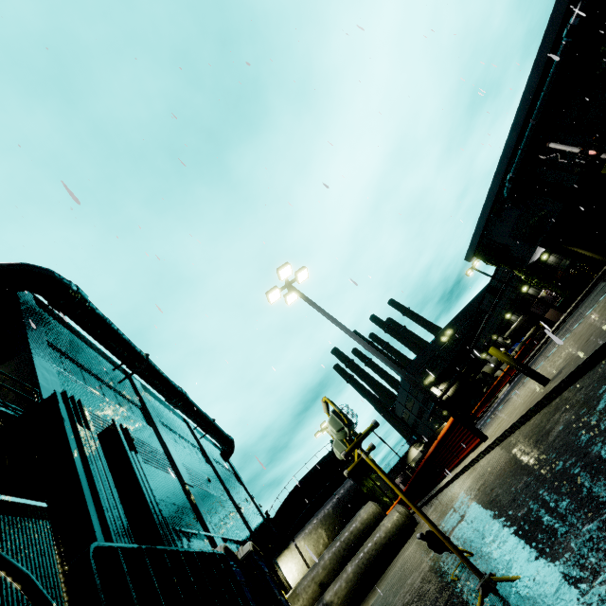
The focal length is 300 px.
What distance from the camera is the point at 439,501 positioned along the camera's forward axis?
10.7m

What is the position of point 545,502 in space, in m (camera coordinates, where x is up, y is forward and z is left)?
(-1.73, 2.63, -2.11)

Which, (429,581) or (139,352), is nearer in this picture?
(429,581)

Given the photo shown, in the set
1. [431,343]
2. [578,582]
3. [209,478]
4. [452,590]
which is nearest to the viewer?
[578,582]

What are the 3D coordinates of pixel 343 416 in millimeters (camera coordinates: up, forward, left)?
(-999, 2674, -355)

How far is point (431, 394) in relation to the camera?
1028 centimetres

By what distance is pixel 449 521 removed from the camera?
6.21 metres

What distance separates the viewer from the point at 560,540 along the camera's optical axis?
2.01m

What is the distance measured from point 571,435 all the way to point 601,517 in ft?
6.28

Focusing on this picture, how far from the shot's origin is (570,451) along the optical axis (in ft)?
9.77

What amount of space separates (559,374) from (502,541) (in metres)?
4.28

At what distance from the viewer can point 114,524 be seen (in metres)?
1.16

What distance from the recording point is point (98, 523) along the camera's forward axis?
113 centimetres

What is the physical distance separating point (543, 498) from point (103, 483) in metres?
3.51

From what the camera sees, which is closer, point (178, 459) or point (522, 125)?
point (178, 459)

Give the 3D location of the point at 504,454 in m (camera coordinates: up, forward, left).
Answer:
(-3.04, 6.09, -4.04)

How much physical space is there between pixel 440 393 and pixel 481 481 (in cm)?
5677

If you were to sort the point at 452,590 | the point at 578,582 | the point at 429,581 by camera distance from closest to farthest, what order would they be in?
1. the point at 578,582
2. the point at 452,590
3. the point at 429,581

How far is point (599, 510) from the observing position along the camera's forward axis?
1844 mm

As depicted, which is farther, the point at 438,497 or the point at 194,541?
the point at 438,497

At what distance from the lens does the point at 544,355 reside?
18.5m

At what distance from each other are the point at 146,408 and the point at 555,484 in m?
17.6

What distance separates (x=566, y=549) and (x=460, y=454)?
11521mm
